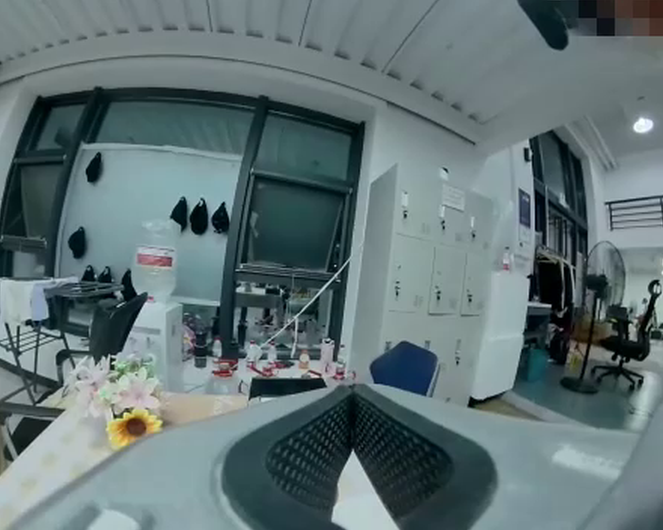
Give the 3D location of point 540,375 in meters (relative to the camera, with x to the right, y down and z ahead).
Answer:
(2.087, 1.121, 1.610)

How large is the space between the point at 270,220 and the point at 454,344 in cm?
176.8

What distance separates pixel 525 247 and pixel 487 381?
6.043 feet

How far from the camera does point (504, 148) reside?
1.871m

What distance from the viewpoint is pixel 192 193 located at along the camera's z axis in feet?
5.570

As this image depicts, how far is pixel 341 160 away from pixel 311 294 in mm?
1310

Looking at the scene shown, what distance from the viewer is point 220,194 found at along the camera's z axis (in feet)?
5.763

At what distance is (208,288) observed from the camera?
174.2cm

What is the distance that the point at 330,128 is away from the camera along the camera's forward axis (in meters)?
2.052

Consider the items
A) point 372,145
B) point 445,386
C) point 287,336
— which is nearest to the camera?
point 445,386

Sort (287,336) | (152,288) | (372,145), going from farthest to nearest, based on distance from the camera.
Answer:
(287,336) → (372,145) → (152,288)

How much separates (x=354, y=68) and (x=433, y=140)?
97.3 centimetres

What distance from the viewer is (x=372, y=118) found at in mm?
1825

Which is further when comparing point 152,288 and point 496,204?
point 496,204

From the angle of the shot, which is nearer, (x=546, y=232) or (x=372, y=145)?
(x=372, y=145)

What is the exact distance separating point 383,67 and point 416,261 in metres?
1.717

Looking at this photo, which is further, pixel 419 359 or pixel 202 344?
pixel 202 344

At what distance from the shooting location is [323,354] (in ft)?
5.290

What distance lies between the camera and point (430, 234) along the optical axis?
4.377 feet

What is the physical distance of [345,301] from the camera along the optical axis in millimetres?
1889

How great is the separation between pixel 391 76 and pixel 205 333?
2612 millimetres

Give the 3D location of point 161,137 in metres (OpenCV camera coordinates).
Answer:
(-1.533, -1.139, 1.670)

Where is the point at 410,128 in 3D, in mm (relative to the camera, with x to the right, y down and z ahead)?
(704, -1267, 1849)
